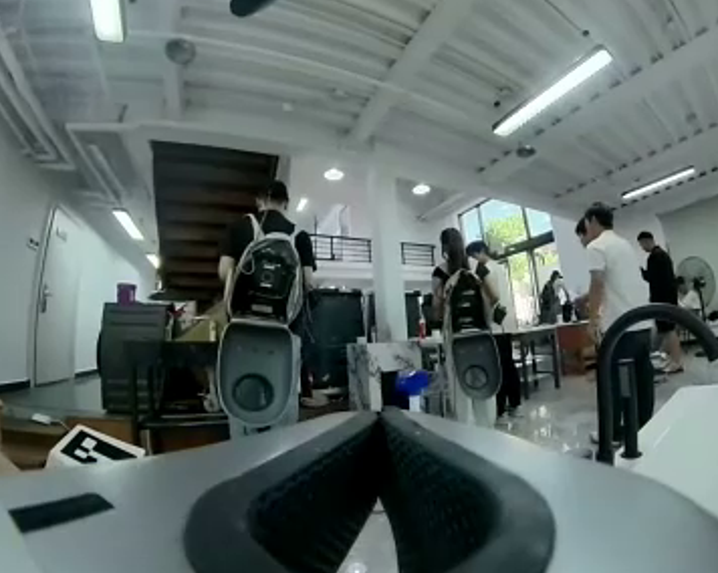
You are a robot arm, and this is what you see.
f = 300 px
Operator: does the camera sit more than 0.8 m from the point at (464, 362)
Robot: yes
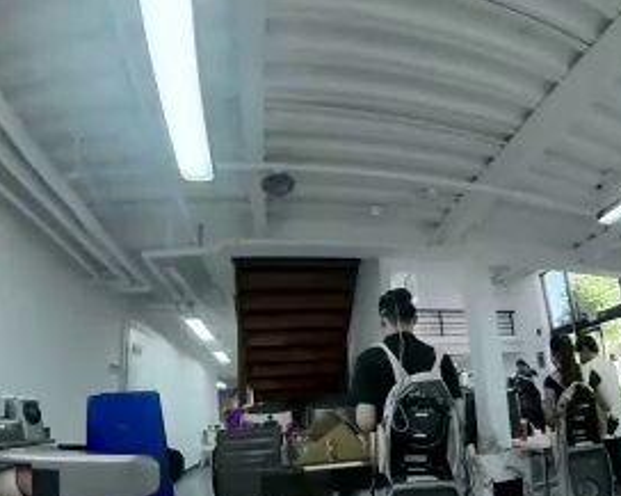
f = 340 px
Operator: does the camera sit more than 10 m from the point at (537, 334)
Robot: no
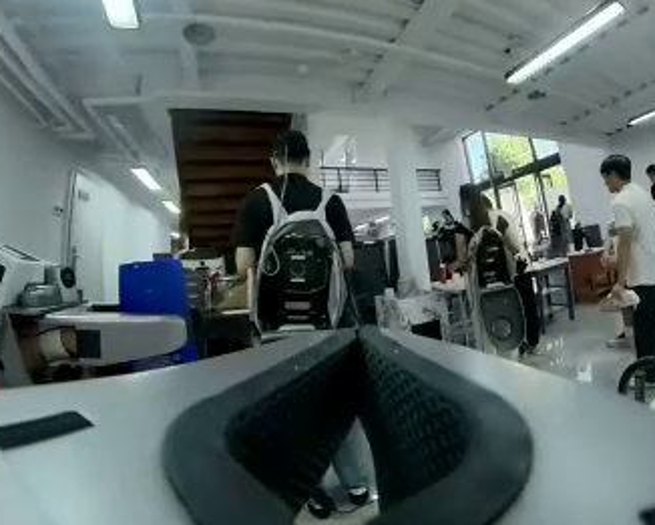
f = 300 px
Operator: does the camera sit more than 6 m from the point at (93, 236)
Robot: no
